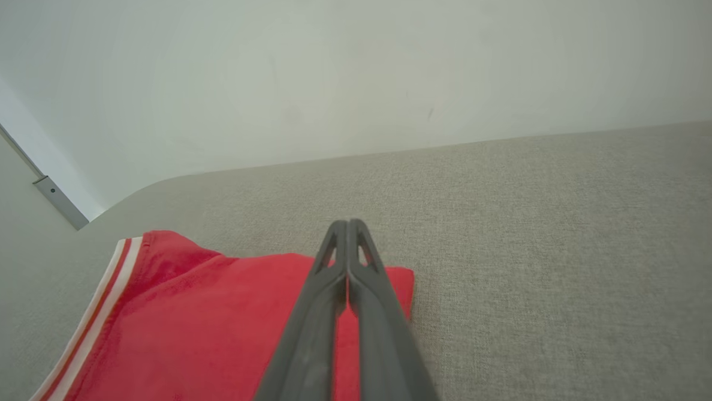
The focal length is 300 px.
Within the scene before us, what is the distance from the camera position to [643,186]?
209mm

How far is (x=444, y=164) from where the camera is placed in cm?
32.6

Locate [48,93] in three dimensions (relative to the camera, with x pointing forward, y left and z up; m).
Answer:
(0.758, 0.809, 0.281)

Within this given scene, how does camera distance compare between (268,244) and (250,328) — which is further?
(268,244)

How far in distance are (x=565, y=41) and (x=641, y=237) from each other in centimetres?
36.2

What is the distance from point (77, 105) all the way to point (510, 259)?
103.2cm

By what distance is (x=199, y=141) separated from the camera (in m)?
0.700

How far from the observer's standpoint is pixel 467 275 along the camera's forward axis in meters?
0.184

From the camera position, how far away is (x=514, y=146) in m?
0.325

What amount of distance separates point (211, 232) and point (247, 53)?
38.7 centimetres

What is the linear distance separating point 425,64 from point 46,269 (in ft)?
2.026

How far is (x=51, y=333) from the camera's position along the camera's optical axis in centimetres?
25.3

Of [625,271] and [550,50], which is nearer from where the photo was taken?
[625,271]

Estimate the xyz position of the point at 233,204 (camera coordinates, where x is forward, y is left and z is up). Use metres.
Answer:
(0.374, 0.155, -0.005)

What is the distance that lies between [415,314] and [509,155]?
0.216 metres

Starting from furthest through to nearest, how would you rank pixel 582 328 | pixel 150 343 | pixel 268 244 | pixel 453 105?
pixel 453 105 > pixel 268 244 > pixel 150 343 > pixel 582 328

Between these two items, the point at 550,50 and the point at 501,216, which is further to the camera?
the point at 550,50

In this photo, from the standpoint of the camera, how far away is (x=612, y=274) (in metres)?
0.159

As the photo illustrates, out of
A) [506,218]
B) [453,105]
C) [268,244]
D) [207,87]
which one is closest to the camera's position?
[506,218]

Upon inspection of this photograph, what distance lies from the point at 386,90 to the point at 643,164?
376 mm

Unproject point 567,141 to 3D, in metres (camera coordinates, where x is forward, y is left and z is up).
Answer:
(0.306, -0.222, 0.062)

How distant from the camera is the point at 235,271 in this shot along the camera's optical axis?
0.208 metres

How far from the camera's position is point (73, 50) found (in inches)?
26.08
